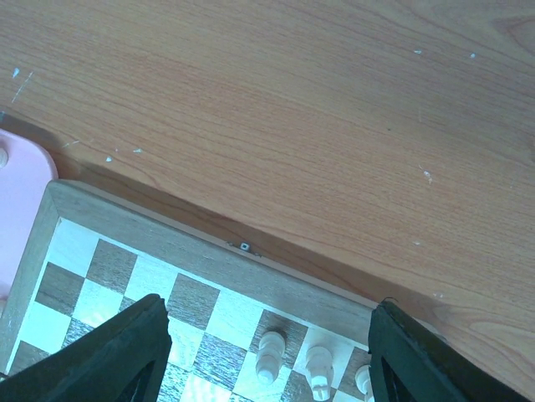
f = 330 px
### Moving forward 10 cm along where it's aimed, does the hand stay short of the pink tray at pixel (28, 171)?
Yes.

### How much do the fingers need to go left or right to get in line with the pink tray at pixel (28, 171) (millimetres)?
Left 192 mm.

